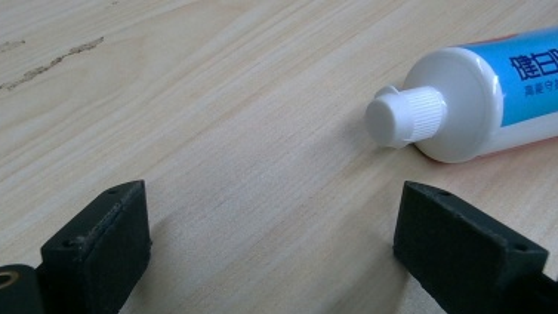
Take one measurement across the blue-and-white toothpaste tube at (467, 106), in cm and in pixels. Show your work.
Real span ~ 3.5 cm
Endpoints: (456, 46), (477, 156)
Apparent span = sqrt((477 - 456)**2 + (156 - 46)**2) = 112 px
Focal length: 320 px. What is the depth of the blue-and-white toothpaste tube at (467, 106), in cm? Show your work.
Depth = focal length * real span / apparent span = 320 * 3.5 / 112 = 10.0 cm
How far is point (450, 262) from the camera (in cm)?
7.2
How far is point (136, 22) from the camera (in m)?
0.157
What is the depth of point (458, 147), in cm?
10.4
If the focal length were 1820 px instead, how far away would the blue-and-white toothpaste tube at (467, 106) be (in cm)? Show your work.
Depth = focal length * real span / apparent span = 1820 * 3.5 / 112 = 56.9 cm
